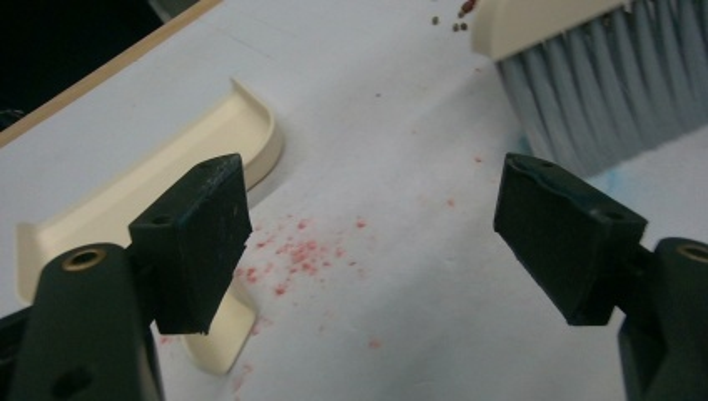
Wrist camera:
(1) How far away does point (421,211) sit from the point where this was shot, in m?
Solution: 0.180 m.
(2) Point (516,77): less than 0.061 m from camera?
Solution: nope
